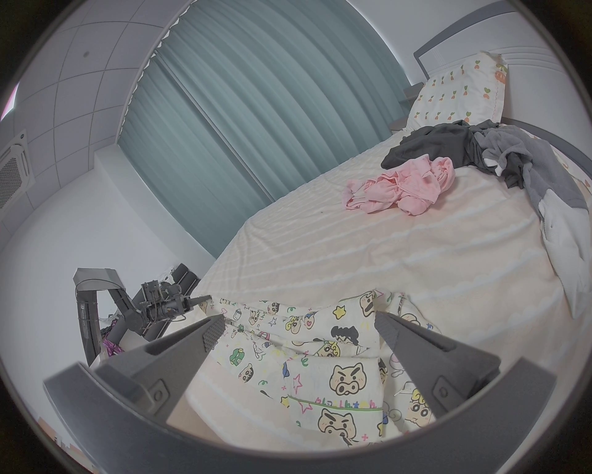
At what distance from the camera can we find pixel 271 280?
50.4 cm

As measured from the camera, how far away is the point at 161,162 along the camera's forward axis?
163.5cm

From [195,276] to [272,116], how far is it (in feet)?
7.885

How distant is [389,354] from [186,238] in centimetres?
284.9

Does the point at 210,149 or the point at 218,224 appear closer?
the point at 210,149

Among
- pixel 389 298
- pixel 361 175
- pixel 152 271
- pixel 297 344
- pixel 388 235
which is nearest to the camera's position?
pixel 389 298

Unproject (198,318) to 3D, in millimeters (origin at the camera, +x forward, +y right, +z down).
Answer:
(627, -454, 376)

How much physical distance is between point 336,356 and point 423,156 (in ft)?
1.477

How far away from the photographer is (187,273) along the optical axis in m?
2.150

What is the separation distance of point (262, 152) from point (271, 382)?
5.393ft

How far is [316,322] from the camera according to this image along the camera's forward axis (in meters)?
0.239

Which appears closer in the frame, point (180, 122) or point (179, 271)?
point (180, 122)

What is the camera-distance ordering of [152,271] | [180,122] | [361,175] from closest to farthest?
[361,175] → [180,122] → [152,271]

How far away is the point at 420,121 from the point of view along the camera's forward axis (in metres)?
0.575

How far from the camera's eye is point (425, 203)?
0.299 meters

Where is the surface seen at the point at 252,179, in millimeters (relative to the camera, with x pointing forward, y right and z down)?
(1610, -464, -611)

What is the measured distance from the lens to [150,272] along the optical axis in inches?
71.59

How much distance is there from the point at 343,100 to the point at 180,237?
276.5 centimetres

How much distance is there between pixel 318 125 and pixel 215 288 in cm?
144.4

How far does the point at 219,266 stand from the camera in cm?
102.8

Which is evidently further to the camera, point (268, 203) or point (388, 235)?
point (268, 203)

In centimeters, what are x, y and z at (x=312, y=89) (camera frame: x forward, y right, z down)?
(101.5, 13.5, -120.6)

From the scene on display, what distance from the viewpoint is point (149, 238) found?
6.087 feet
